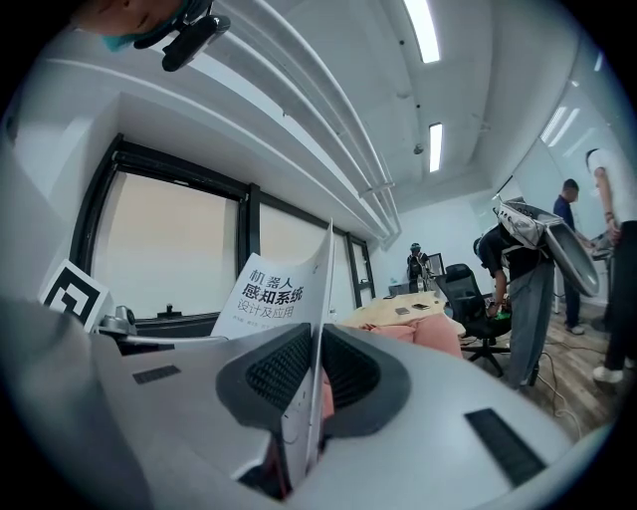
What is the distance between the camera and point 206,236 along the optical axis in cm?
64.2

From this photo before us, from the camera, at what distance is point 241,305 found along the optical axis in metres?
0.157

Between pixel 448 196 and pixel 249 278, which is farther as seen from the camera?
pixel 448 196

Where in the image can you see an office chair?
(468, 299)

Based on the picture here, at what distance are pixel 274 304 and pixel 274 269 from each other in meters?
0.044

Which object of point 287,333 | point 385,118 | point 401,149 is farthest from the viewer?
point 401,149

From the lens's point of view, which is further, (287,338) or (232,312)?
(232,312)

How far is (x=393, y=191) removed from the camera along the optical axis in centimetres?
269.1

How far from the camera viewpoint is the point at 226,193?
0.724 m

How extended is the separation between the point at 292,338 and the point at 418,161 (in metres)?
2.820

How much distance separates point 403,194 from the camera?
9.292 feet

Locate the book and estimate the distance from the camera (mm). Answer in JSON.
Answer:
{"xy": [274, 295], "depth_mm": 164}

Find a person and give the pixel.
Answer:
(518,289)

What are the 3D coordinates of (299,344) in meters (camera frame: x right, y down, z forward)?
(-0.013, 0.058, 0.086)

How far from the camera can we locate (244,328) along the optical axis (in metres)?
0.147

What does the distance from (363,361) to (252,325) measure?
0.131 m

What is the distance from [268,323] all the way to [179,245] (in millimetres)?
703

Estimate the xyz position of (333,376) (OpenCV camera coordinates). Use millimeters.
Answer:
(10, 84, 84)

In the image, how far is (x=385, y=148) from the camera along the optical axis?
1.661 metres

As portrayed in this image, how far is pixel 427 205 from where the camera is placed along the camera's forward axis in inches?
110.83
